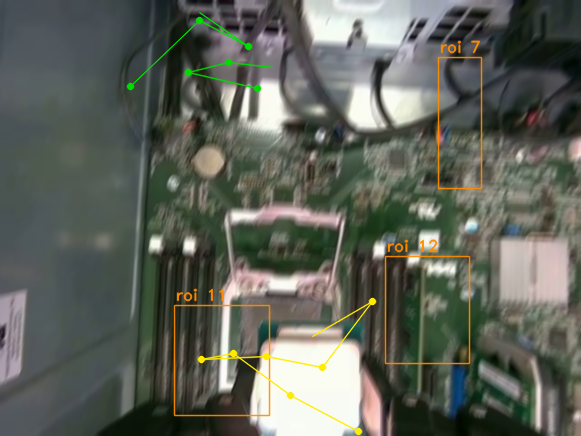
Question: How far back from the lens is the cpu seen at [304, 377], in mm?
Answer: 146

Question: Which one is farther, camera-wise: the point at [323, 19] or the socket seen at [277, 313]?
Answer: socket seen at [277, 313]

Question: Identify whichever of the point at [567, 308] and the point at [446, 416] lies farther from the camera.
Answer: point at [567, 308]

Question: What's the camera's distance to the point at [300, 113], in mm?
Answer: 251

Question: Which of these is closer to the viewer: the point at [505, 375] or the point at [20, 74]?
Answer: point at [20, 74]

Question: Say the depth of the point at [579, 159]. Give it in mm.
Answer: 239

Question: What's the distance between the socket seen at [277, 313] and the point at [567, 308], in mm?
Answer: 191

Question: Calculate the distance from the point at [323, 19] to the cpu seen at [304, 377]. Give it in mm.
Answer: 153

